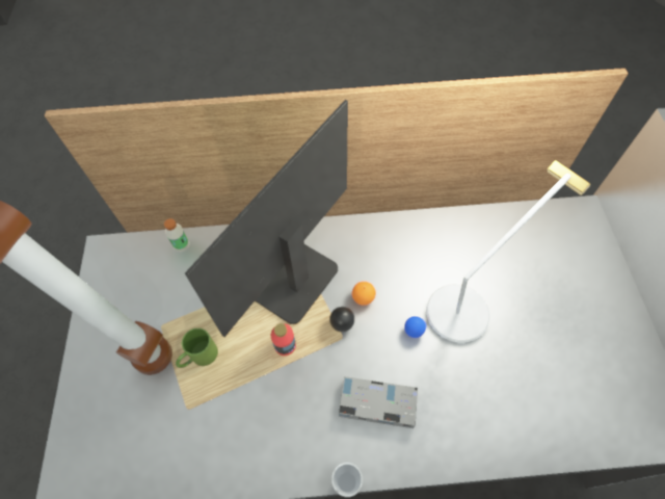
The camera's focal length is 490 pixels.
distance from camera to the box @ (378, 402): 1.2 meters.
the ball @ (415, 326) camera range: 1.2 meters.
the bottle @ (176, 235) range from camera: 1.4 meters.
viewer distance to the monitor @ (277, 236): 1.1 meters.
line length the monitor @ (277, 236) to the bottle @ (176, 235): 0.4 meters.
